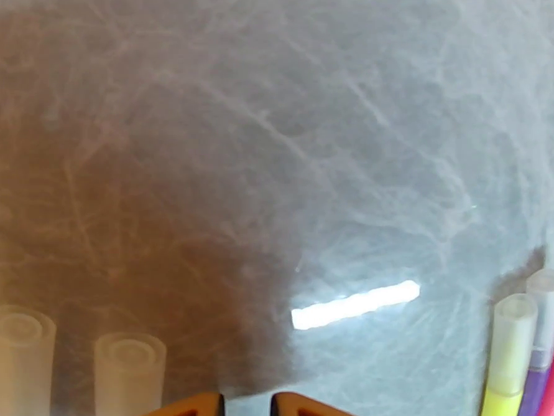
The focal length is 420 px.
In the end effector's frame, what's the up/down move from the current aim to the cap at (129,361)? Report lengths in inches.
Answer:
Up 0.6 inches
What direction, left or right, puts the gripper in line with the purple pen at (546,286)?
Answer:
Right
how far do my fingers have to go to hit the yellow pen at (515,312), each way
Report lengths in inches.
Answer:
Right 3.7 inches, up 0.1 inches, forward 0.5 inches
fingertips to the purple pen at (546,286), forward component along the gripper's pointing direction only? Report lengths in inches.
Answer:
~0.6 inches
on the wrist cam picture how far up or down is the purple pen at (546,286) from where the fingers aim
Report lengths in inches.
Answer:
Up 0.3 inches
